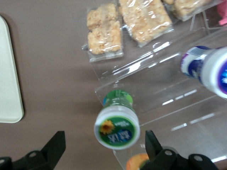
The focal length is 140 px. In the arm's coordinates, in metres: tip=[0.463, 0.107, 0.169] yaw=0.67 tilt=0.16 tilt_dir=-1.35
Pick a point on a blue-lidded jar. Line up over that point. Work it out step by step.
Blue-lidded jar: at (209, 70)
Where the gripper would land: (107, 128)
Gap right in the picture ≈ 0.110 m
Gap up in the picture ≈ 0.066 m
Picture right, in the arm's axes = (cos(yaw), sin(yaw)) = (cos(0.67), sin(0.67)) = (0.784, 0.621)
Picture up, in the arm's axes = (-sin(yaw), cos(yaw)) = (-0.621, 0.784)
Move = gap right × picture right + gap up × picture up = 0.110 × (0.784, 0.621) + 0.066 × (-0.621, 0.784) = (0.045, 0.120) m
Target = tip + move = (0.463, 0.107) + (0.045, 0.120) = (0.508, 0.227) m
Length of the move = √(0.045² + 0.120²) = 0.128 m
Lined up to begin with (within 0.02 m)? 0.128 ≥ 0.02, so no
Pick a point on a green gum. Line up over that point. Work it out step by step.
Green gum: at (116, 124)
Where the gripper would land: (107, 128)
Gap right in the picture ≈ 0.012 m
Gap up in the picture ≈ 0.005 m
Picture right, in the arm's axes = (cos(yaw), sin(yaw)) = (cos(0.67), sin(0.67)) = (0.784, 0.621)
Picture up, in the arm's axes = (-sin(yaw), cos(yaw)) = (-0.621, 0.784)
Move = gap right × picture right + gap up × picture up = 0.012 × (0.784, 0.621) + 0.005 × (-0.621, 0.784) = (0.006, 0.011) m
Target = tip + move = (0.463, 0.107) + (0.006, 0.011) = (0.469, 0.118) m
Length of the move = √(0.006² + 0.011²) = 0.013 m
Lined up to begin with (within 0.02 m)? 0.013 < 0.02, so yes
